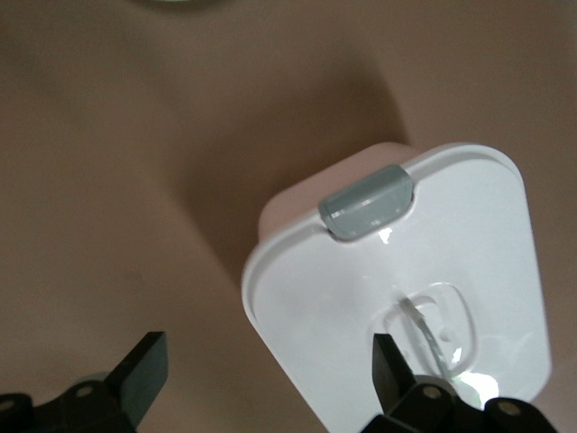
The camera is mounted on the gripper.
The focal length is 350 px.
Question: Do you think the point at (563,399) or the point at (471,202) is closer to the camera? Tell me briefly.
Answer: Should be the point at (471,202).

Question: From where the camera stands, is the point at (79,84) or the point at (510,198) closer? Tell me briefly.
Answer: The point at (510,198) is in front.

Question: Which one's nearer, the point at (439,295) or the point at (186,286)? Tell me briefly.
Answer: The point at (439,295), by the look of it.

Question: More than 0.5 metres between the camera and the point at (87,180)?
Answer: no

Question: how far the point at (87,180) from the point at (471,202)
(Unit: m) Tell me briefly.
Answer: It comes to 0.355 metres.

